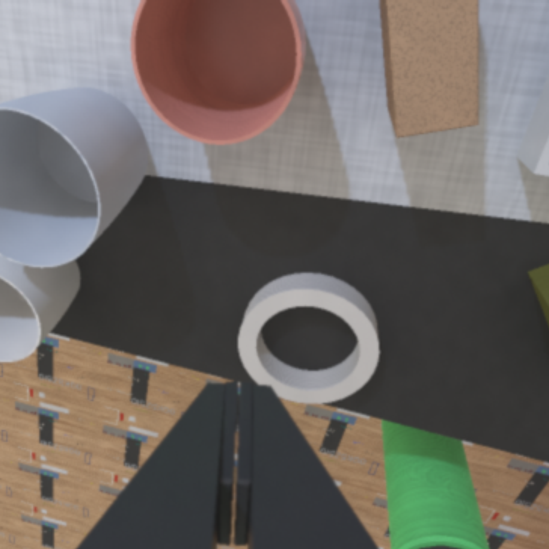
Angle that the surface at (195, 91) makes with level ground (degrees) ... 85
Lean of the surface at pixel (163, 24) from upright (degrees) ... 3
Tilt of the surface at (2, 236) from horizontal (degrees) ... 89
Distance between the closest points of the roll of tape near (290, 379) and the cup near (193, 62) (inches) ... 4.7
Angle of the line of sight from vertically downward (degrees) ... 29
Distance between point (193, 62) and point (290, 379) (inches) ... 9.3
